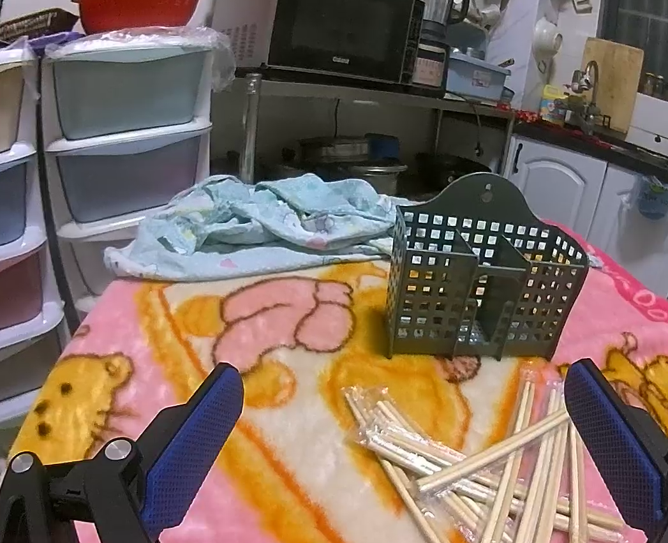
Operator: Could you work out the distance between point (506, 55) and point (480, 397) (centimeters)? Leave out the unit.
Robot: 185.5
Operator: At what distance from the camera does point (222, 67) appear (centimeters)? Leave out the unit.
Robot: 70.7
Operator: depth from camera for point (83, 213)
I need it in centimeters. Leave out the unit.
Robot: 64.4
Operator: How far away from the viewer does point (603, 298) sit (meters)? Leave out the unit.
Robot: 0.472
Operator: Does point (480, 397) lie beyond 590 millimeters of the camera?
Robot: nope
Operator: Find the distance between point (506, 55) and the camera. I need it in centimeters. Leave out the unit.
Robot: 157.4
